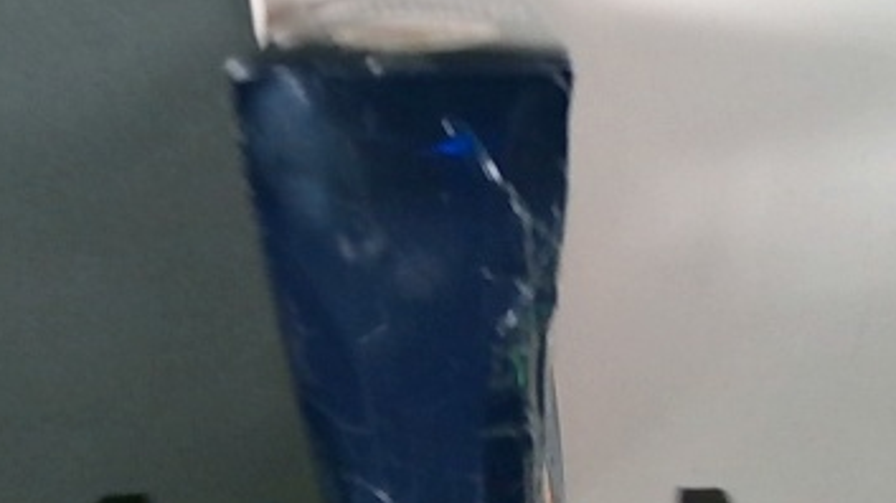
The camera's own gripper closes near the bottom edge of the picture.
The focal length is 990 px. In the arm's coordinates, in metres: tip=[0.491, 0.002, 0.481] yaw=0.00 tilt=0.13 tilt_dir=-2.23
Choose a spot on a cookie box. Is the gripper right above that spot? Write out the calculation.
Cookie box: at (420, 351)
Where the gripper would land: (406, 501)
Gap right in the image: about 0.004 m
Gap up in the image: about 0.032 m
Image right, in the arm's axes = (cos(yaw), sin(yaw)) = (cos(0.00), sin(0.00)) = (1.000, 0.000)
Image up, in the arm's axes = (-sin(yaw), cos(yaw)) = (0.000, 1.000)
Move = gap right * image right + gap up * image up = 0.004 * (1.000, 0.000) + 0.032 * (0.000, 1.000) = (0.004, 0.032) m
Target = tip + move = (0.491, 0.002) + (0.004, 0.032) = (0.495, 0.034) m
Distance to move = sqrt(0.004^2 + 0.032^2) = 0.032 m
Lined up (within 0.02 m)? 0.032 >= 0.02, so no
